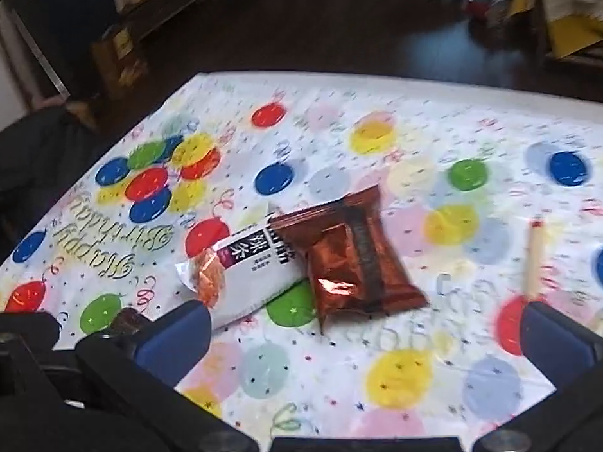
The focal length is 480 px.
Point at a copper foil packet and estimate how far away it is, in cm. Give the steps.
Position in the image: (354, 268)
Endpoints: (323, 204), (370, 313)
Size in pixels = √((370 - 323)² + (313 - 204)²) = 119 px
Real size ≈ 8.2 cm
Distance from the camera = focal length · real size / size in pixels = 480 · 8.2 / 119 = 33.1 cm
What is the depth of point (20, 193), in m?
0.515
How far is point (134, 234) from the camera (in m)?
0.407
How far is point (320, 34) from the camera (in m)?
2.427
